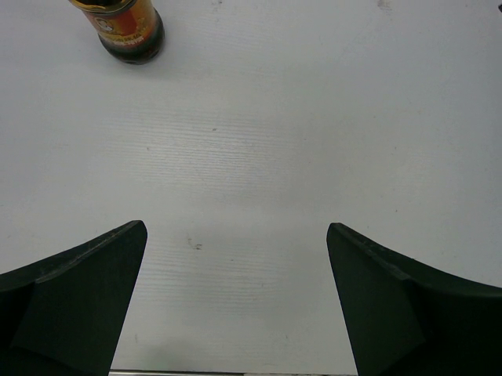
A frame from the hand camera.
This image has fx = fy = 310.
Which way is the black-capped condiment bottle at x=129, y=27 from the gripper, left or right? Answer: Left
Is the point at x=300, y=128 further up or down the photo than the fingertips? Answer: Up
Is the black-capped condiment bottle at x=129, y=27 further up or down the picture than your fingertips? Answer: Up
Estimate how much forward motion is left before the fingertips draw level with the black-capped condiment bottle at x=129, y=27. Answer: Around 193 mm
